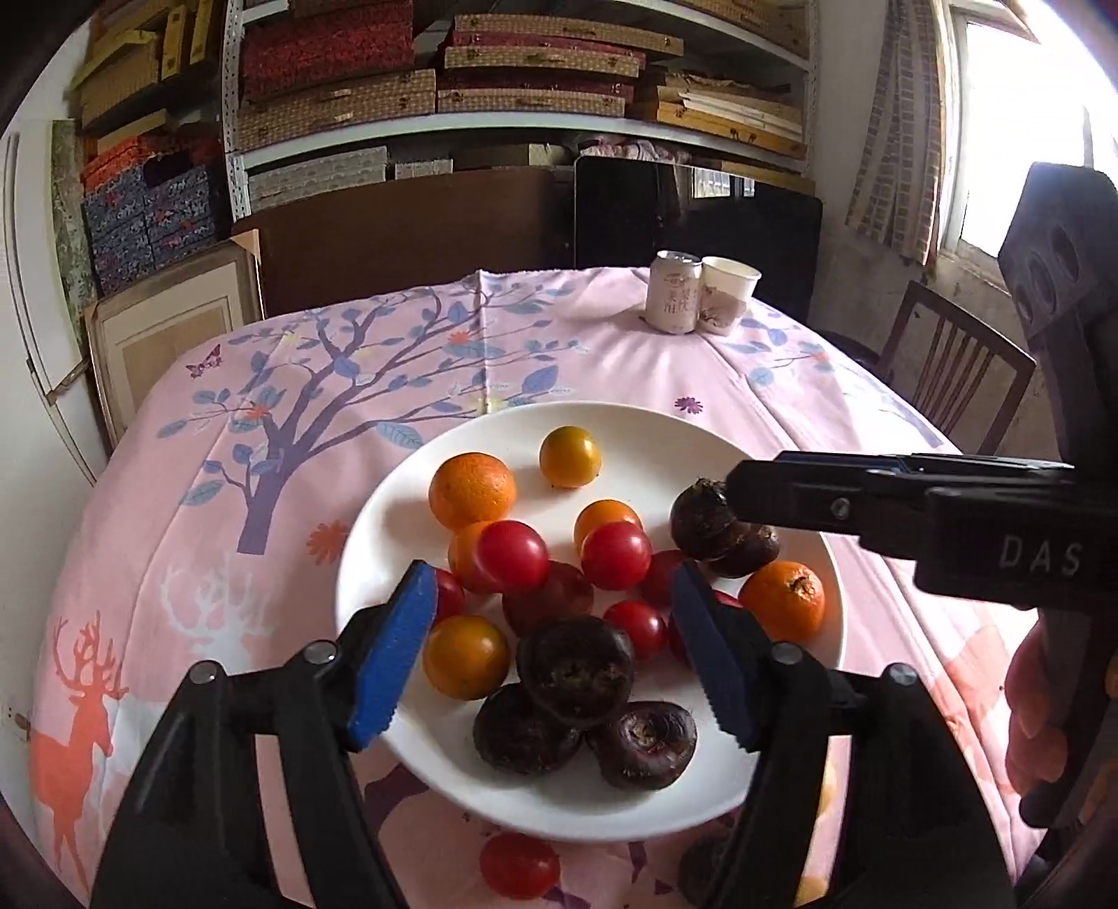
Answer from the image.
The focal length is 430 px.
the dark chestnut @ [572, 664] distance from viewpoint: 14 cm
the red tomato @ [615, 550] distance from viewpoint: 18 cm
the white plate @ [654, 456] distance from viewpoint: 28 cm
the dark fruit @ [518, 736] distance from viewpoint: 14 cm
